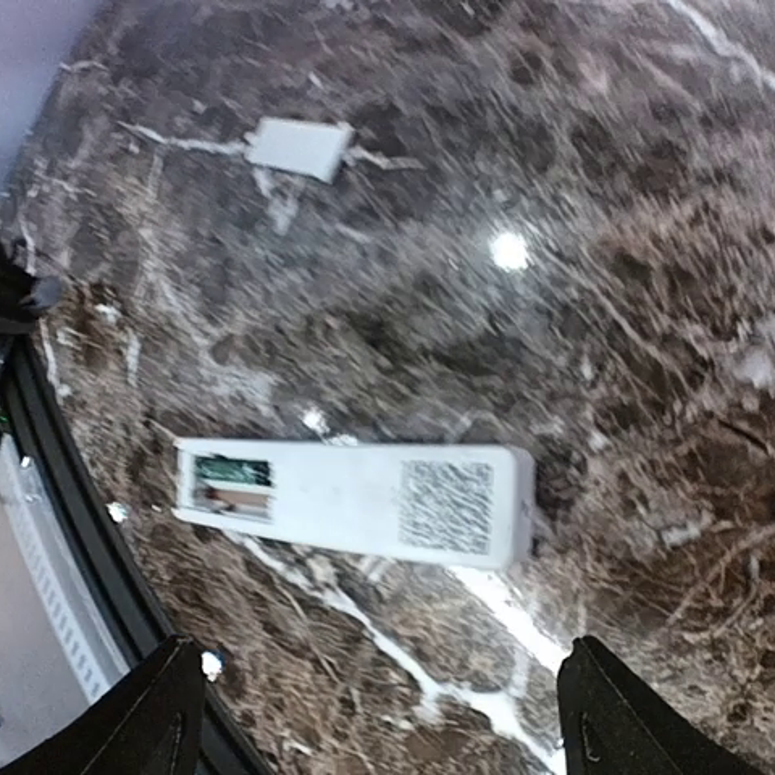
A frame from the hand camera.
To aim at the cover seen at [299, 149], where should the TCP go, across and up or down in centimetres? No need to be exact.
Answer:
Left 4 cm, then up 8 cm.
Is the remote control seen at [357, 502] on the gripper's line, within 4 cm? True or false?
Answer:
True.
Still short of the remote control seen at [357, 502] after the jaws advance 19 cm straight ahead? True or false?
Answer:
False.
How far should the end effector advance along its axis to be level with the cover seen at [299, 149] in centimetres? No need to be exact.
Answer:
20 cm.
